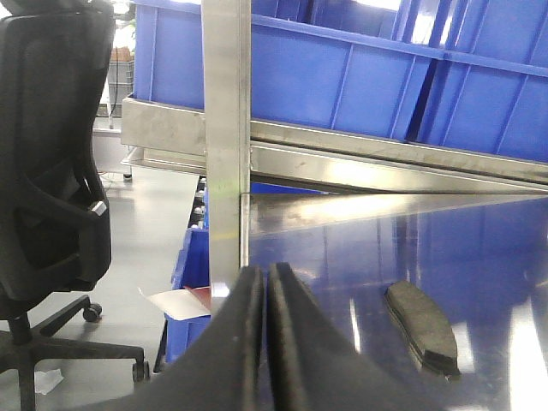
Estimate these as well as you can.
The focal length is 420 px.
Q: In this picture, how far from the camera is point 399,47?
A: 61.9 centimeters
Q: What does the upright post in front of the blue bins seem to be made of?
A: Silver-coloured metal
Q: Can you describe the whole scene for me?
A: A black office chair on wheels stands on the left, next to a metal frame with large blue bins on its upper level. On the right, a dark, elongated object rests on a shiny, reflective surface. The blurry dark jaws of a gripper reach in from the bottom of the view.
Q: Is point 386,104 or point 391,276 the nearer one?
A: point 391,276
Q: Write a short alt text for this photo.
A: Office chair beside a metal rack with blue bins
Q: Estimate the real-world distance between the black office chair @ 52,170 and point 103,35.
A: 33.6 centimeters
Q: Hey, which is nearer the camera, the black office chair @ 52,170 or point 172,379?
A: point 172,379
